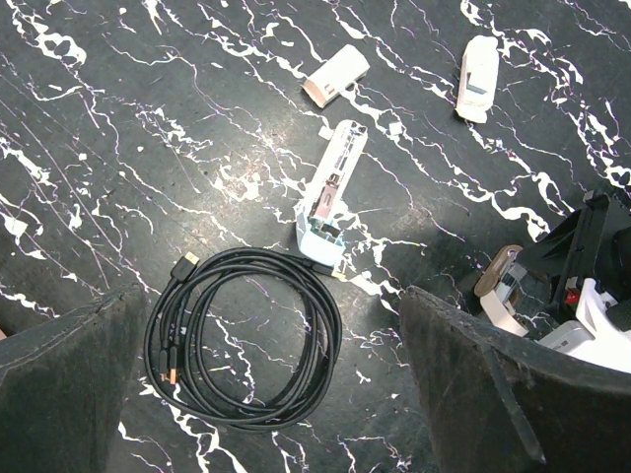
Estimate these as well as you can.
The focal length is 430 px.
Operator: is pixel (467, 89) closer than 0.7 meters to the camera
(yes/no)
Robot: yes
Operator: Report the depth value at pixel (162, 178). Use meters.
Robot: 0.362
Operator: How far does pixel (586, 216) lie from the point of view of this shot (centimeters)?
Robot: 32.0
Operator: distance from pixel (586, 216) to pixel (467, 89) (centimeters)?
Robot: 16.7
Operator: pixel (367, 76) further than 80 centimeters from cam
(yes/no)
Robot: no
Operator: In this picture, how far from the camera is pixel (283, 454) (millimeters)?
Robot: 368
